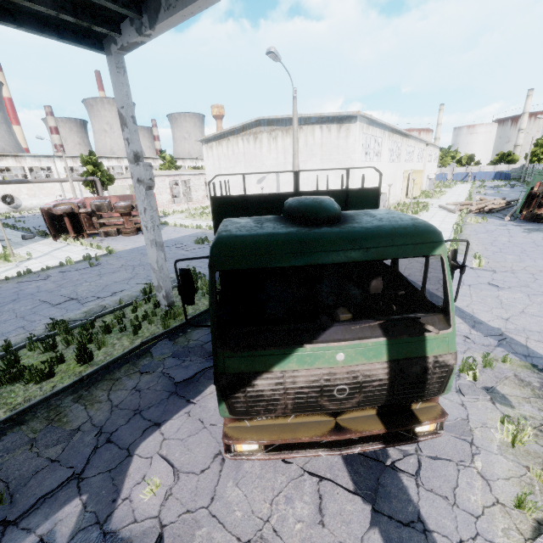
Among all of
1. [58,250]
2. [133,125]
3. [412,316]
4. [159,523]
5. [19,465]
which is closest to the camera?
[412,316]

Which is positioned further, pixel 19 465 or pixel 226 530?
pixel 19 465

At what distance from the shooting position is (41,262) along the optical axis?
54.2 ft

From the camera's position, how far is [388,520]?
3.56 metres

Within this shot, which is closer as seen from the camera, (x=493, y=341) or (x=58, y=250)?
(x=493, y=341)

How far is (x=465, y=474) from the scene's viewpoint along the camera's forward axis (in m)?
4.04

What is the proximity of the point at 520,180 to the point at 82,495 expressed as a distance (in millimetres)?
85669

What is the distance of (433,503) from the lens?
146 inches

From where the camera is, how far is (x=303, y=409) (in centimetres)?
321

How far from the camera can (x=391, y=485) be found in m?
3.95

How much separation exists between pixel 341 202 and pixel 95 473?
6.28 m

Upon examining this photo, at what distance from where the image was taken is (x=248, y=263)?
3.09 meters

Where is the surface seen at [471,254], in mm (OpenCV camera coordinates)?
(10154, -841, 13797)

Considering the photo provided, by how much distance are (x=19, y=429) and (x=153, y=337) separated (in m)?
3.19

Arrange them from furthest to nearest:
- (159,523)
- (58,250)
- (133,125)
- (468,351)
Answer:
(58,250) > (133,125) > (468,351) > (159,523)

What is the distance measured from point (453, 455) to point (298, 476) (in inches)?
97.8

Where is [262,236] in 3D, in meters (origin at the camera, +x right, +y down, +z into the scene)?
(-0.10, -0.41, 3.18)

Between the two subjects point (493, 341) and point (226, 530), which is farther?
point (493, 341)

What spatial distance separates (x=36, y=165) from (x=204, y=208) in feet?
124

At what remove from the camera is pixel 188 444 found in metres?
4.73

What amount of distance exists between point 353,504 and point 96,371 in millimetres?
6130

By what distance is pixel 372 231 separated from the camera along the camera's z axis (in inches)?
127

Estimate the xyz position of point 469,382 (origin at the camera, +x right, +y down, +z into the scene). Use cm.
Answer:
(420, 234, 575)
